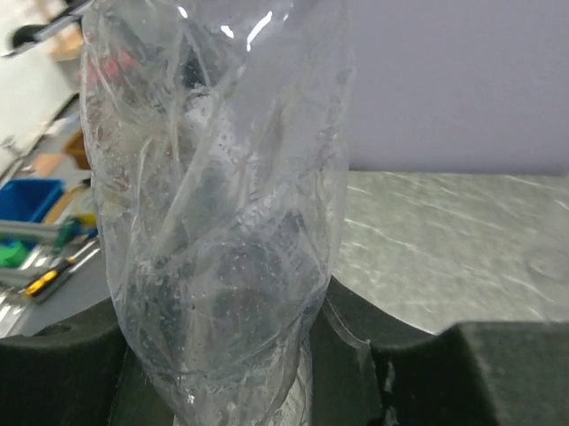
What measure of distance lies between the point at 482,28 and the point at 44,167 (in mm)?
2627

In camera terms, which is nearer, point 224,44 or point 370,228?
point 224,44

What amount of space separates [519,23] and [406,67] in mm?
163

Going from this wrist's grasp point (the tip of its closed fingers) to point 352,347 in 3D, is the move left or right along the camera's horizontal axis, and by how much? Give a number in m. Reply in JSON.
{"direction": "right", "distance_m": 0.026}

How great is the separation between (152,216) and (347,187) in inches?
28.36

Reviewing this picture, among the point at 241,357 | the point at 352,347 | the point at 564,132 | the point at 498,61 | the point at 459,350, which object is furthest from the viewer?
the point at 564,132

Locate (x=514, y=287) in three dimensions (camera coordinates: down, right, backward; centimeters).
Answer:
(10.9, 33.7, -58.7)

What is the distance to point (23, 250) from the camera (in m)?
0.802

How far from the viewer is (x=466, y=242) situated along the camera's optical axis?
653 mm

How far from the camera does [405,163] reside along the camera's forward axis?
80.1 centimetres

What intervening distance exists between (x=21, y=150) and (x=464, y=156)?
2797mm

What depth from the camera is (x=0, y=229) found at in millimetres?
844

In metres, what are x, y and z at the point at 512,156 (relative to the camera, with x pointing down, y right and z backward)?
(-0.105, 0.420, -0.736)

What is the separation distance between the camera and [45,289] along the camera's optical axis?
0.704m

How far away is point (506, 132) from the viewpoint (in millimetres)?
704

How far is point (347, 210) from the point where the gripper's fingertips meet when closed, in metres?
0.609

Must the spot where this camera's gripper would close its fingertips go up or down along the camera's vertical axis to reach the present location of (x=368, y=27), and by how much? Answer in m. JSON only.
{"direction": "up", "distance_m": 0.317}

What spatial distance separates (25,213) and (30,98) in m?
1.484

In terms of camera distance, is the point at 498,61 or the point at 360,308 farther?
the point at 498,61

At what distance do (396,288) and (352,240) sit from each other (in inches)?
4.71

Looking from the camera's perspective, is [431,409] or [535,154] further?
[535,154]

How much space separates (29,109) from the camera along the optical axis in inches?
101.73

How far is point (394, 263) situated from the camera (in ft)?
2.125

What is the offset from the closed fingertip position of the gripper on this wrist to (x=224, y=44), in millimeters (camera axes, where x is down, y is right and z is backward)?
(-53, 3, 69)

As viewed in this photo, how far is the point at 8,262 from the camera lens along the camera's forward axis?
0.778 meters

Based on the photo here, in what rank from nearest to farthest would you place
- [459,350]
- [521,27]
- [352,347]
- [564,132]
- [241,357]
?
[459,350], [352,347], [241,357], [521,27], [564,132]

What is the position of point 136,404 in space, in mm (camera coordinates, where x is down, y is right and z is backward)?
(41, -32, -81)
